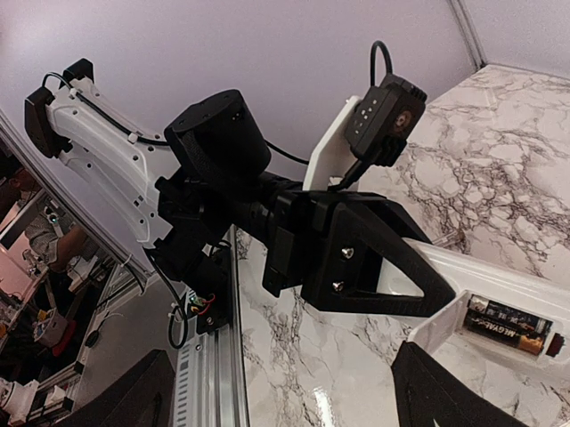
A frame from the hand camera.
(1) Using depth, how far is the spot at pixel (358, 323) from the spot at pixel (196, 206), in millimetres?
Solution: Looks like 211 mm.
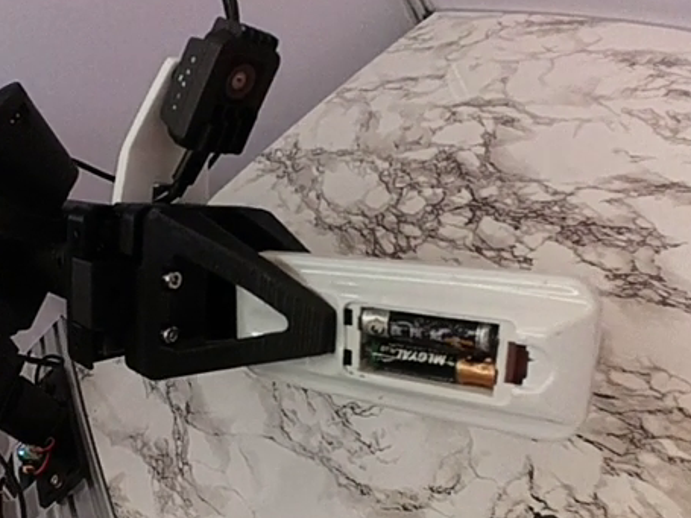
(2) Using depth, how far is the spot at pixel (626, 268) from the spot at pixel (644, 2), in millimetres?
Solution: Looks like 383 mm.
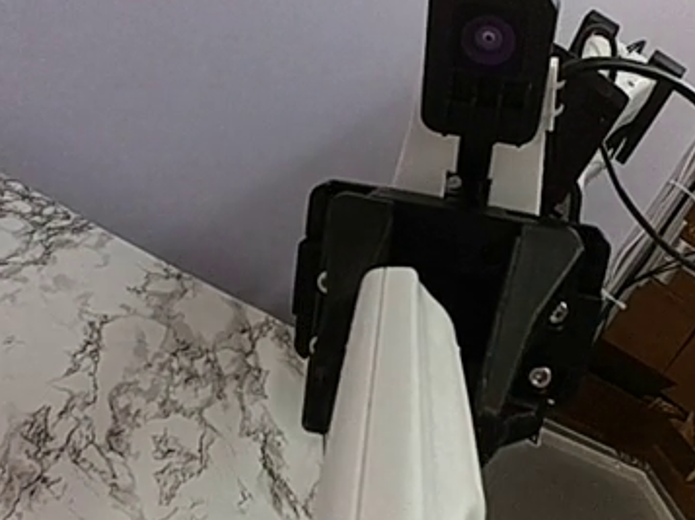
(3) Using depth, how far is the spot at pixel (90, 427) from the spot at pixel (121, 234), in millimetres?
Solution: Looks like 339 mm.
